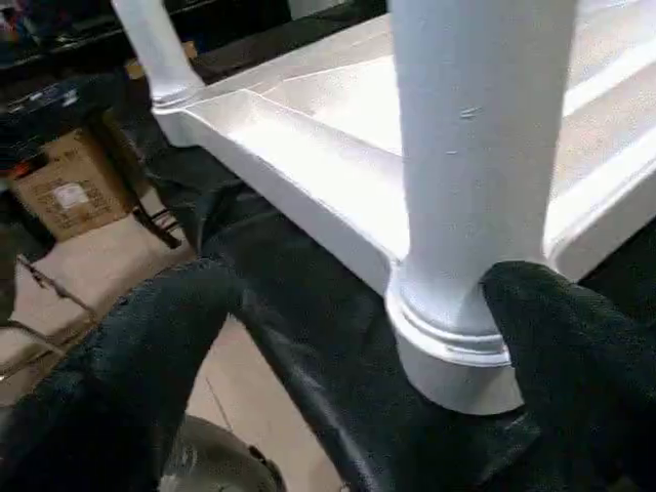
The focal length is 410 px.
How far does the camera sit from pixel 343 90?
0.390 m

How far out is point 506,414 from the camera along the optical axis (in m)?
0.143

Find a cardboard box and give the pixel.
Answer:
(67, 189)
